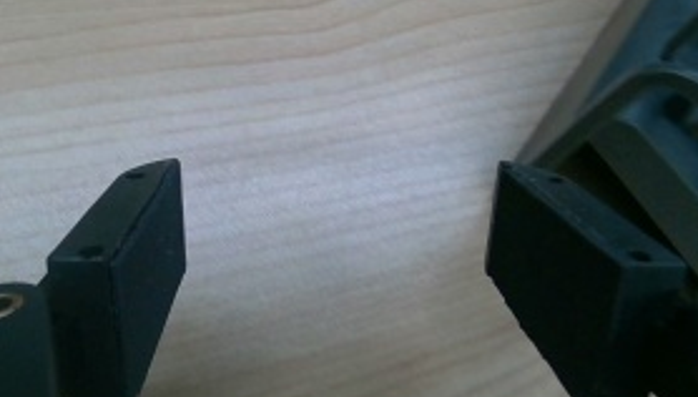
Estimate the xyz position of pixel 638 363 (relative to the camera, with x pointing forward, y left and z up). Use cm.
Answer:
(7.5, -3.6, -2.1)

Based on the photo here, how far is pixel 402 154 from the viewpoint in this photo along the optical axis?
0.152 metres

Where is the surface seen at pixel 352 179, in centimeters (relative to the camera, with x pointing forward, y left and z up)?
(14.5, -0.1, 0.5)

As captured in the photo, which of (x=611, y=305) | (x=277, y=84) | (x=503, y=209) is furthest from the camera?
(x=277, y=84)

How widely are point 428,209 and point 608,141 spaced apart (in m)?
0.045

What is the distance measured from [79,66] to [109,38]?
0.040 feet

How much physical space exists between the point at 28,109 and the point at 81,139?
0.017 metres

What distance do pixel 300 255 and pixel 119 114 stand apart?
0.060 metres

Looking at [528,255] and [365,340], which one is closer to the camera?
[528,255]

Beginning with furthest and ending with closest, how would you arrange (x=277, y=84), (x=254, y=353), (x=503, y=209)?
(x=277, y=84) > (x=254, y=353) > (x=503, y=209)

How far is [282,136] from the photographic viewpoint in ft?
0.477

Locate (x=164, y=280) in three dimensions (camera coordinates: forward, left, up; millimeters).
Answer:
(87, 30, -13)

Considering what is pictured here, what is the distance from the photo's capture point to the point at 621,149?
122mm

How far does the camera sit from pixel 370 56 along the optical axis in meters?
0.164

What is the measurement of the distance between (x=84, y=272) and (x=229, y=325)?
62 mm

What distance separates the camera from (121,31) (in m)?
0.148

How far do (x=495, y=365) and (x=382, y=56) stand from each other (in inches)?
3.57

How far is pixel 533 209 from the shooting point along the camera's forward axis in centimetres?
9.0

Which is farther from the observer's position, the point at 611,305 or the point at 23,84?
the point at 23,84

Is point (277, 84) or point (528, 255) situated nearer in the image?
point (528, 255)

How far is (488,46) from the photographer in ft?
0.579

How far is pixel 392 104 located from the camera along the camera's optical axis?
0.519 feet

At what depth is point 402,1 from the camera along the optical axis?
176 millimetres
